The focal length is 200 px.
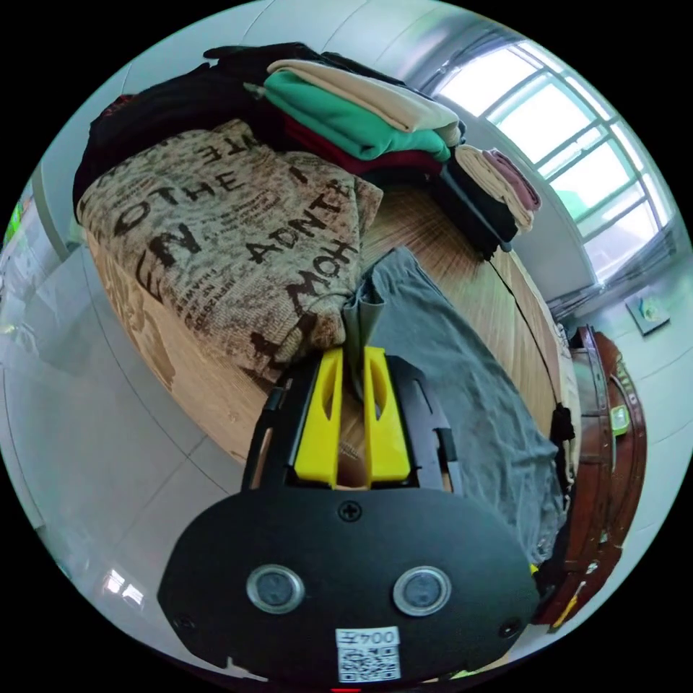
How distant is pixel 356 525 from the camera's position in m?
0.042

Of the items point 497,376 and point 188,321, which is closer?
point 188,321

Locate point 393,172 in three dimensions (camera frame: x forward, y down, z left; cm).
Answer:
(31.1, -36.9, -9.1)

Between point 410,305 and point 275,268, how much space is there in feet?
0.575

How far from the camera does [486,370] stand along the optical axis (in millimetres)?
307

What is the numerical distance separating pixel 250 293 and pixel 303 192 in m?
0.165

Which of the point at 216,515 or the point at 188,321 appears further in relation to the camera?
the point at 188,321

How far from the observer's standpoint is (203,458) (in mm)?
517

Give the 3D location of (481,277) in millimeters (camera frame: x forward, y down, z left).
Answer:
(465, -210, -364)

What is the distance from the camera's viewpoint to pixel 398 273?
255mm

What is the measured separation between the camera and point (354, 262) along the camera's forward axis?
19.4 centimetres

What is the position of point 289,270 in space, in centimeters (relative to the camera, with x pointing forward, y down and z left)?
(14.5, -6.4, 4.6)

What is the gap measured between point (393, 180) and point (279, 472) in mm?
519

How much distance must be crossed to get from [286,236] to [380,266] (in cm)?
11.9

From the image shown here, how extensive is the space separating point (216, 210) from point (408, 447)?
233 mm

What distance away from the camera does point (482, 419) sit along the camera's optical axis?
10.40 inches

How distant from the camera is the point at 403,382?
0.318 ft

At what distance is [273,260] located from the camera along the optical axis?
14.6 cm

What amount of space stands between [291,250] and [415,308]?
169 millimetres

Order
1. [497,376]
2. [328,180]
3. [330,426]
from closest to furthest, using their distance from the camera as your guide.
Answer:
[330,426] < [328,180] < [497,376]

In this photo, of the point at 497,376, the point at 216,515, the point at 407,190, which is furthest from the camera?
the point at 407,190

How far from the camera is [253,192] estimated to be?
0.164 m

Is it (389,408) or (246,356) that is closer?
(389,408)
